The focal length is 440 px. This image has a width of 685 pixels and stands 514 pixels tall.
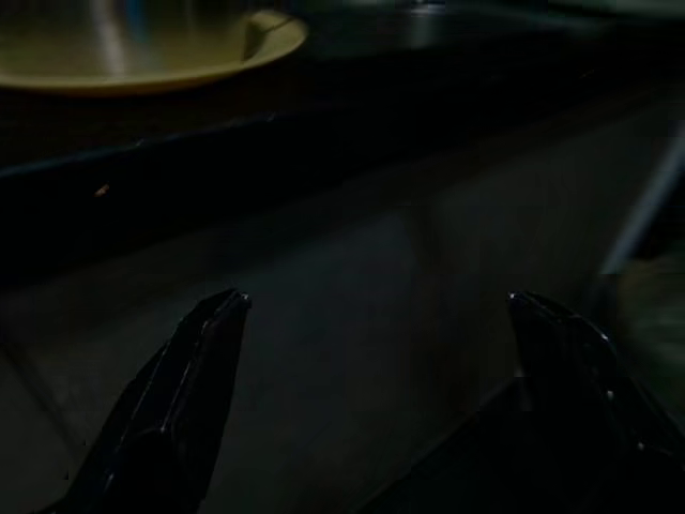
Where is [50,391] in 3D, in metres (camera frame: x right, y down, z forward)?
(-0.170, 0.080, 0.248)

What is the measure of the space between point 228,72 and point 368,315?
0.27 m

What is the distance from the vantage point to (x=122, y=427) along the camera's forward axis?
69 mm

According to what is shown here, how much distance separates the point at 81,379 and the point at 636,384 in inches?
11.02

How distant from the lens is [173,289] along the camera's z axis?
10.36 inches

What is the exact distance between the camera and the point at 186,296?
0.27 meters

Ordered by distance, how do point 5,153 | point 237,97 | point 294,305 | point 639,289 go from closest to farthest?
point 5,153
point 237,97
point 294,305
point 639,289

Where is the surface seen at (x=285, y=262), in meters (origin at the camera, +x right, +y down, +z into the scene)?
(-0.044, 0.008, 0.315)

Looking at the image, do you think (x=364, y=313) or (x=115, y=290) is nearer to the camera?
(x=115, y=290)

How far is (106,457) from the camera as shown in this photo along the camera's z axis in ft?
0.21

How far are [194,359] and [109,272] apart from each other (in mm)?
182

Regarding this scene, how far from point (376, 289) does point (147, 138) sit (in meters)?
0.27

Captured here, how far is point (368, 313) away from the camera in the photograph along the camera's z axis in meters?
0.42

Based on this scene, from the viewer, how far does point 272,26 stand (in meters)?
0.30

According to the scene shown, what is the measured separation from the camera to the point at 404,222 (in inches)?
15.11

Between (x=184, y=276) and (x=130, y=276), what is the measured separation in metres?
0.03

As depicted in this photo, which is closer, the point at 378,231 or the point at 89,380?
the point at 89,380

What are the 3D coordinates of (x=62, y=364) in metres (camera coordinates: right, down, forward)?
(-0.160, 0.064, 0.244)

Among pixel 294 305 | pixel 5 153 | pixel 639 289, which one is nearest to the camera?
pixel 5 153

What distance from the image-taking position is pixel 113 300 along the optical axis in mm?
242

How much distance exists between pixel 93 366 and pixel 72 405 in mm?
30

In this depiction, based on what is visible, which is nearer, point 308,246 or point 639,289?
point 308,246

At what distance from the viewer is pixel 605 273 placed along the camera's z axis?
0.86m
